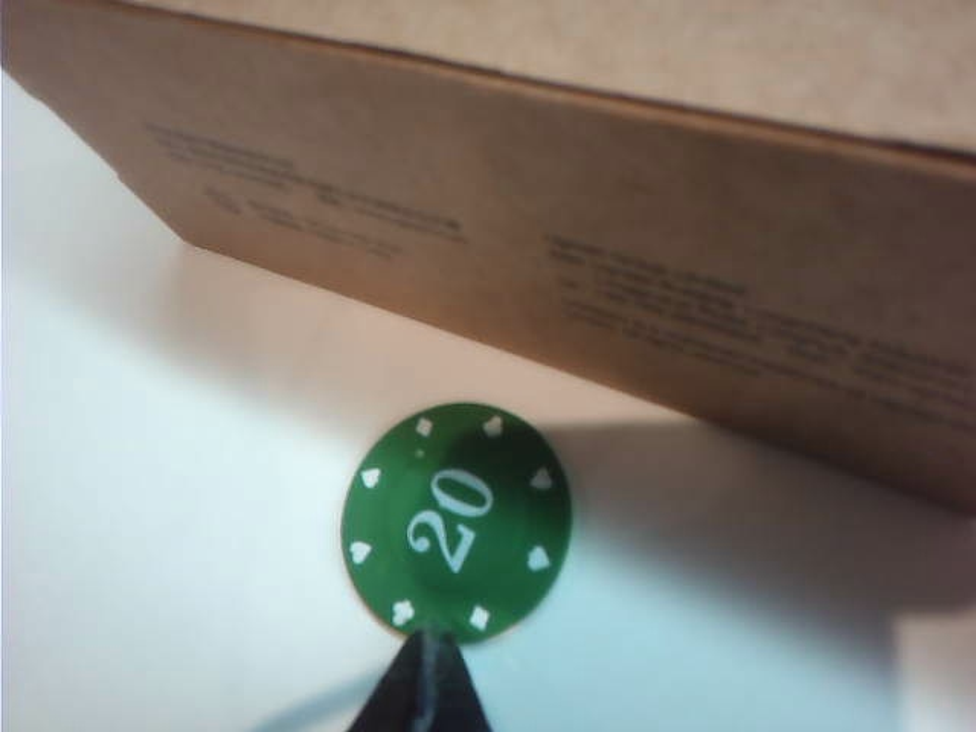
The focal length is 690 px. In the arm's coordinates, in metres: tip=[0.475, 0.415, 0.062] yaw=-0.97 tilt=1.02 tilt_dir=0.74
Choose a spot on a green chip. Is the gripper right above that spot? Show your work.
Green chip: pixel (455, 520)
Where the gripper would land: (457, 641)
Gap right in the picture ~ -0.001 m
Gap up in the picture ~ 0.018 m
Picture right, in the arm's axes = (cos(yaw), sin(yaw)) = (cos(-0.97), sin(-0.97)) = (0.565, -0.825)
Picture up, in the arm's axes = (-sin(yaw), cos(yaw)) = (0.825, 0.565)
Move = gap right * picture right + gap up * picture up = -0.001 * (0.565, -0.825) + 0.018 * (0.825, 0.565) = (0.014, 0.011) m
New position = tip + move = (0.475, 0.415) + (0.014, 0.011) = (0.489, 0.426) m
Length of the move = sqrt(0.014**2 + 0.011**2) = 0.018 m
Lined up (within 0.02 m)? 0.018 < 0.02, so yes
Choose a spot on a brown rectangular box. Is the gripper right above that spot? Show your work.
Brown rectangular box: pixel (612, 231)
Where the gripper would land: (457, 641)
Gap right in the picture ~ 0.030 m
Gap up in the picture ~ 0.037 m
Picture right, in the arm's axes = (cos(yaw), sin(yaw)) = (cos(-0.97), sin(-0.97)) = (0.565, -0.825)
Picture up, in the arm's axes = (-sin(yaw), cos(yaw)) = (0.825, 0.565)
Move = gap right * picture right + gap up * picture up = 0.030 * (0.565, -0.825) + 0.037 * (0.825, 0.565) = (0.047, -0.004) m
New position = tip + move = (0.475, 0.415) + (0.047, -0.004) = (0.522, 0.411) m
Length of the move = sqrt(0.047**2 + (-0.004)**2) = 0.047 m
Lined up (within 0.02 m)? 0.047 >= 0.02, so no
